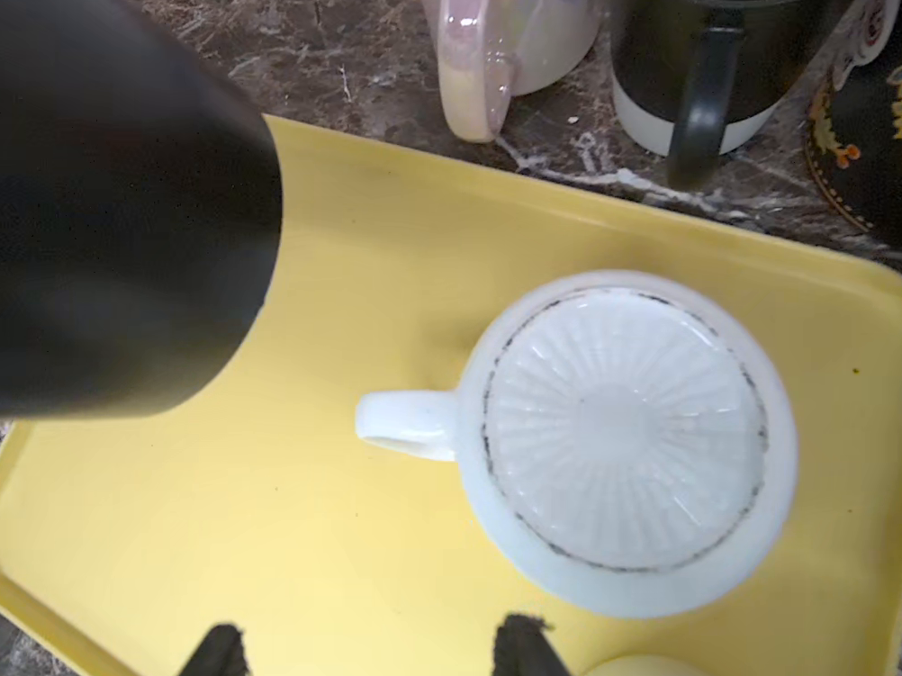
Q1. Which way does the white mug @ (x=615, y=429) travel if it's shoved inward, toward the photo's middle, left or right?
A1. left

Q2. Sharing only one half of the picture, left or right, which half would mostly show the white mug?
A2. right

